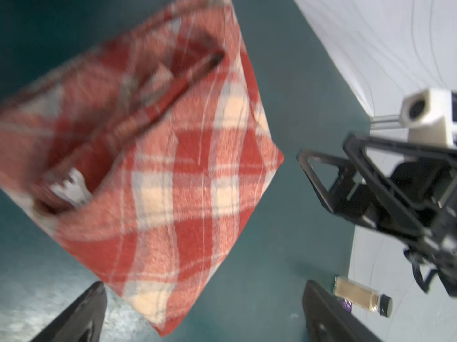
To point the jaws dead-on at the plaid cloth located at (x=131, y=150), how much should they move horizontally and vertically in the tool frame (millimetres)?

Left 45 millimetres; up 40 millimetres

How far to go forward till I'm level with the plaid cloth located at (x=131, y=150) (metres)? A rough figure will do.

0.07 metres

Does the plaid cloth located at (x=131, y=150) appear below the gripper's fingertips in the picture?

No

